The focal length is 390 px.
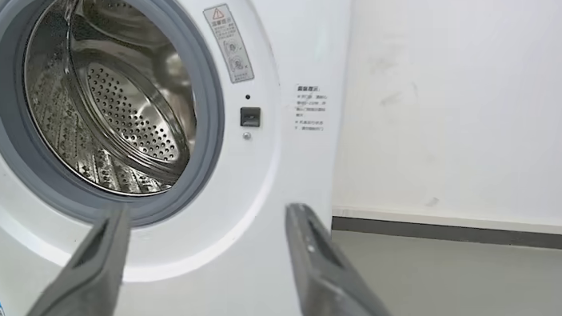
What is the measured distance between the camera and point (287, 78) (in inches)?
16.44

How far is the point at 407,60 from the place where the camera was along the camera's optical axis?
995 mm

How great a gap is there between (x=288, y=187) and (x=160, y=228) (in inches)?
7.61

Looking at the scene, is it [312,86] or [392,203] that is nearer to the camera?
[312,86]

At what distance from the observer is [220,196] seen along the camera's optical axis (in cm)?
49.7

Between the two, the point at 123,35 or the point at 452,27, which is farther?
the point at 452,27

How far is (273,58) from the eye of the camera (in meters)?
0.414

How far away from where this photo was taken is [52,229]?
1.782 feet

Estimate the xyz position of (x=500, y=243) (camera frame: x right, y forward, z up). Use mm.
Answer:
(562, 1130, -225)

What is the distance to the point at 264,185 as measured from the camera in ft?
1.569

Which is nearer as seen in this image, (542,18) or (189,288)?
(189,288)

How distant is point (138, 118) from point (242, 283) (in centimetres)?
51.5

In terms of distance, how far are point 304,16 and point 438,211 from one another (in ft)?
2.813

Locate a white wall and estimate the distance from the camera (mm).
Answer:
[492,69], 989 mm

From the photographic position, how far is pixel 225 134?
47.0 centimetres

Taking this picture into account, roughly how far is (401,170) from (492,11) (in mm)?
389

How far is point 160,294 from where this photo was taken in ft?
1.782

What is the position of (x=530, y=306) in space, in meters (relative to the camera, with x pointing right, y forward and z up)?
(0.520, 0.910, -0.314)
